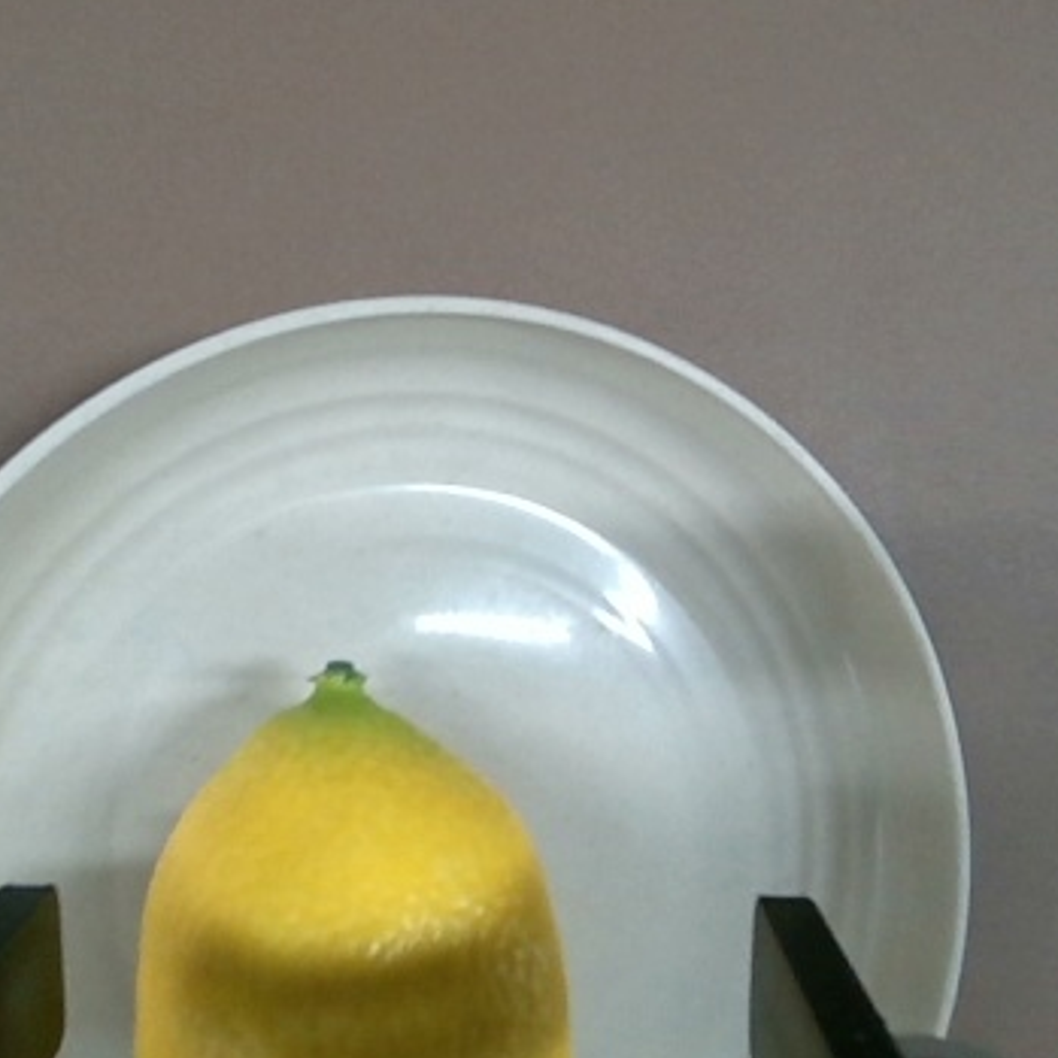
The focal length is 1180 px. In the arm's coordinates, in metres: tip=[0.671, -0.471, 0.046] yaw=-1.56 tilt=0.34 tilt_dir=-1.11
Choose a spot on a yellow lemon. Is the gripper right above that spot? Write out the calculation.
Yellow lemon: pixel (350, 892)
Going straight down, the gripper lands at: (408, 951)
Offset right in the image ≈ -0.011 m
Offset up in the image ≈ 0.011 m
Image right, in the arm's axes = (cos(yaw), sin(yaw)) = (cos(-1.56), sin(-1.56)) = (0.011, -1.000)
Image up, in the arm's axes = (-sin(yaw), cos(yaw)) = (1.000, 0.011)
Move = offset right * image right + offset up * image up = -0.011 * (0.011, -1.000) + 0.011 * (1.000, 0.011) = (0.011, 0.011) m
Goal = tip + move = (0.671, -0.471) + (0.011, 0.011) = (0.682, -0.460) m
Distance to move = sqrt(0.011^2 + 0.011^2) = 0.016 m
Lined up (within 0.02 m)? 0.016 < 0.02, so yes
